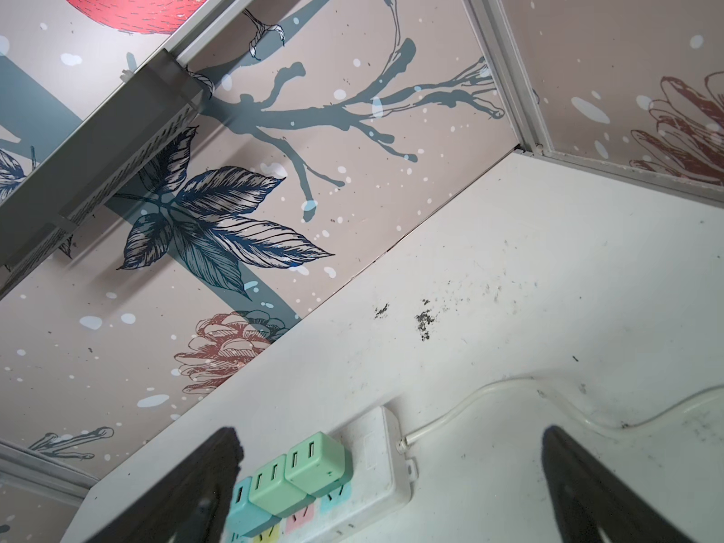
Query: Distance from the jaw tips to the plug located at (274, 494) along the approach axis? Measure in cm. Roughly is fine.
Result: 9 centimeters.
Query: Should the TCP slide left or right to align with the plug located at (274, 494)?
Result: Left.
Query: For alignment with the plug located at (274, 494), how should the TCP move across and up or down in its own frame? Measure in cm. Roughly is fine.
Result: Left: 10 centimeters, down: 19 centimeters.
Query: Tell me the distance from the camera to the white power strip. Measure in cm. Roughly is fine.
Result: 25 centimeters.
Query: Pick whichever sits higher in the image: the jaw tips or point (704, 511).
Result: The jaw tips.
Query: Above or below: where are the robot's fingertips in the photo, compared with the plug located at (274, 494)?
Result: Above.
